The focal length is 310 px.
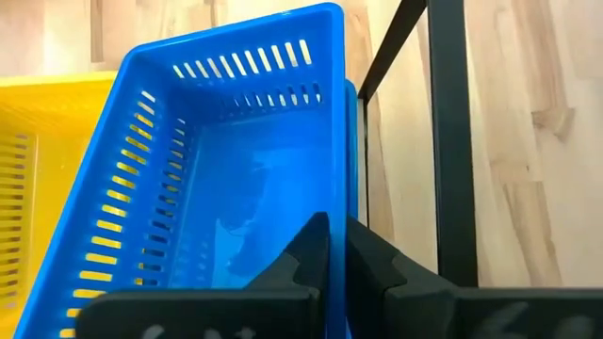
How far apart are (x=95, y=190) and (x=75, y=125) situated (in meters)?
0.145

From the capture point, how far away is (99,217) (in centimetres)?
14.0

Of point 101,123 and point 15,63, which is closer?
point 101,123

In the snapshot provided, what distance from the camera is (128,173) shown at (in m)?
0.155

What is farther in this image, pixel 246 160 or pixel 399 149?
pixel 399 149

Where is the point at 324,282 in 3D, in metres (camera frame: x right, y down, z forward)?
(0.004, 0.023, 0.065)

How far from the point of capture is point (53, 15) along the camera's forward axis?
31.2cm

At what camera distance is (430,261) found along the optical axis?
289 millimetres

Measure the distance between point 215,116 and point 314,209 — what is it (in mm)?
93

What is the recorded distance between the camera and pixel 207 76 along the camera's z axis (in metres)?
0.175

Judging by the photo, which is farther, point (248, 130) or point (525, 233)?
point (525, 233)

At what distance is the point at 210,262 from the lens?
0.162m

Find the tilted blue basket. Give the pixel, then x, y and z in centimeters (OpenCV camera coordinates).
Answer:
(236, 179), at (-4.0, 0.4, 18.1)

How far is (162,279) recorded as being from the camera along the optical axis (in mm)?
159

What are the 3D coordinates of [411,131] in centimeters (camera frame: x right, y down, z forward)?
(10.7, -4.1, 30.4)

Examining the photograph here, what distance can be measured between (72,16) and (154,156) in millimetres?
261

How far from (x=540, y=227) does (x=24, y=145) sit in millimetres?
469

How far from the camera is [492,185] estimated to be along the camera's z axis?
299 millimetres
